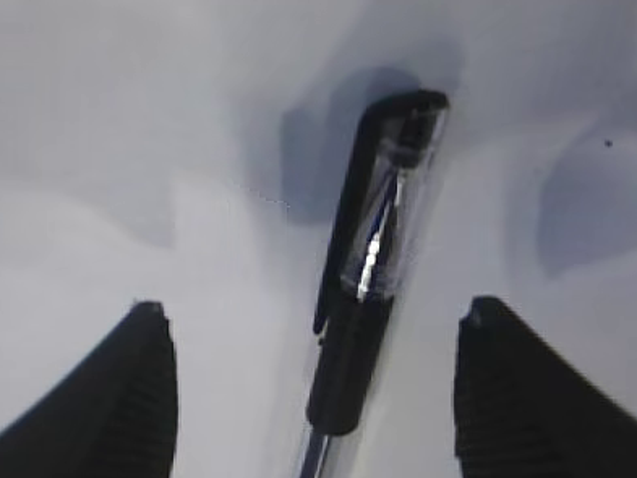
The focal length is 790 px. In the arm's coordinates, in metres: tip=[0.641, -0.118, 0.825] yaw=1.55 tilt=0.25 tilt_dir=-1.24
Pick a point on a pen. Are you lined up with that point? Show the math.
Pen: at (402, 125)
Where the gripper would land: (333, 250)
Error right in the image ≈ 0.010 m
Error up in the image ≈ 0.025 m
Image right, in the arm's axes = (cos(yaw), sin(yaw)) = (cos(1.55), sin(1.55)) = (0.021, 1.000)
Image up, in the arm's axes = (-sin(yaw), cos(yaw)) = (-1.000, 0.021)
Move = error right × image right + error up × image up = 0.010 × (0.021, 1.000) + 0.025 × (-1.000, 0.021) = (-0.025, 0.011) m
Target = tip + move = (0.641, -0.118) + (-0.025, 0.011) = (0.616, -0.107) m
Distance to move = √((-0.025)² + 0.011²) = 0.027 m
Lined up (within 0.02 m)? 0.027 ≥ 0.02, so no
